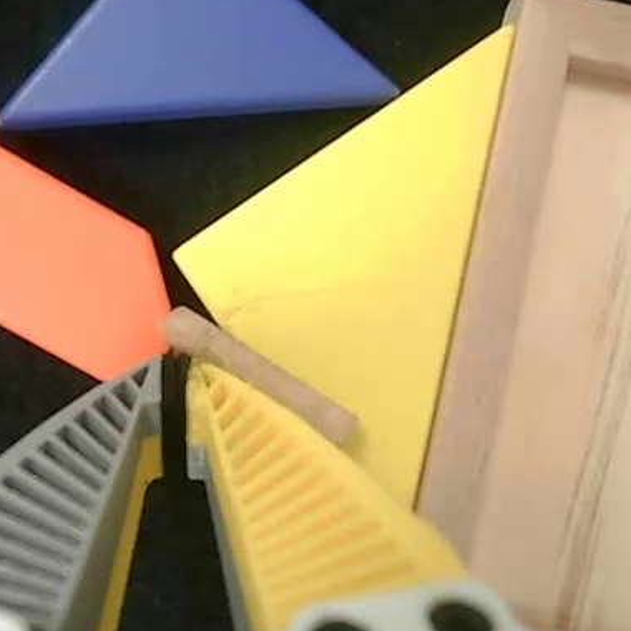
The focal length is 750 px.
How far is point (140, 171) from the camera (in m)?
0.14
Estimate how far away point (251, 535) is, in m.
0.09
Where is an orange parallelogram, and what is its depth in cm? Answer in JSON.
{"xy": [25, 241], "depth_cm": 12.7}
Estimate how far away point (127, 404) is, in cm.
11.9
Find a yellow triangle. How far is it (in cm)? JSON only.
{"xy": [366, 216], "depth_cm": 13.7}
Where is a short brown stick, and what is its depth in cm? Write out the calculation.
Position in the image: (266, 374)
Edges: (165, 321), (357, 437)
Size in the image = √((357 − 165)² + (437 − 321)²) = 224 px
Real size ≈ 4.0 cm
Distance = focal length × real size / size in the image = 750 × 4.0 / 224 = 13.4 cm
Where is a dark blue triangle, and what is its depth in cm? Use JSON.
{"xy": [191, 34], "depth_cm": 12.8}
